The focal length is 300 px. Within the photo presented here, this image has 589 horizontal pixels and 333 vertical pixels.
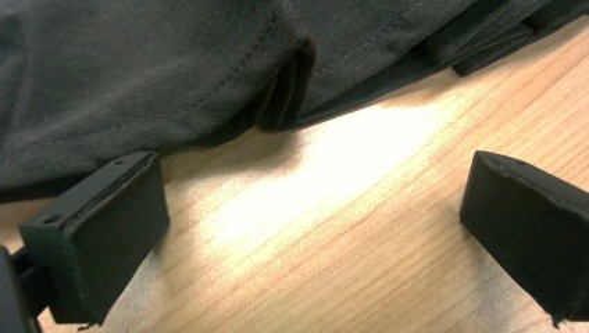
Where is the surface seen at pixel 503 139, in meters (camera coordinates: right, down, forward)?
(0.079, -0.010, 0.113)

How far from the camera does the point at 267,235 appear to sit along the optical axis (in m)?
0.101

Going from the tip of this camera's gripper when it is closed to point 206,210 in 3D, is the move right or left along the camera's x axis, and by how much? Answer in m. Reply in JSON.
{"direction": "left", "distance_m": 0.035}

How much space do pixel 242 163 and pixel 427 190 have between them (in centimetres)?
6.7

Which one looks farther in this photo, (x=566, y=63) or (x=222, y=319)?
(x=566, y=63)

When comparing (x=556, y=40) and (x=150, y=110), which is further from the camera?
(x=556, y=40)

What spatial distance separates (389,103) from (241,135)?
2.34 inches

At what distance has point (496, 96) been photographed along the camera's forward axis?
12.0 centimetres

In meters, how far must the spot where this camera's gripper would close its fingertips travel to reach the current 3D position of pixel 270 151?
0.014

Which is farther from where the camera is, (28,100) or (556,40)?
(556,40)

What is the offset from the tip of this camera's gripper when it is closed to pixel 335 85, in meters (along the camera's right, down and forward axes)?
(0.011, -0.027, 0.008)

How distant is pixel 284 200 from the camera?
0.105 metres

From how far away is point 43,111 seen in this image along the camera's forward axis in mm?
98

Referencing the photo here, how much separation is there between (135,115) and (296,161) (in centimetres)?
5.5

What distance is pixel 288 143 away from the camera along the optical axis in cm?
11.3

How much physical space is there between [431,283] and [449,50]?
0.293 ft

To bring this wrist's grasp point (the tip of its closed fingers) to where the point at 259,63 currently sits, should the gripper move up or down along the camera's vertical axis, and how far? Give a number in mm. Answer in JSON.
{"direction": "up", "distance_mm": 29}

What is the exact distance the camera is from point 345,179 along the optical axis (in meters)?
0.108

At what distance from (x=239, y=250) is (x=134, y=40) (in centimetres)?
9.6

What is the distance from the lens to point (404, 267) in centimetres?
9.7

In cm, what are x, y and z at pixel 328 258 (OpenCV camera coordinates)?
(1.1, 3.0, 9.8)

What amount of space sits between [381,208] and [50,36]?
139mm

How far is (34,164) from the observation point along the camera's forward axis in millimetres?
87

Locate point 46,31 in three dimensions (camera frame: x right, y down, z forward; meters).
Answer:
(-0.094, -0.051, 0.113)

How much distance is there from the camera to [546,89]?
0.399 feet
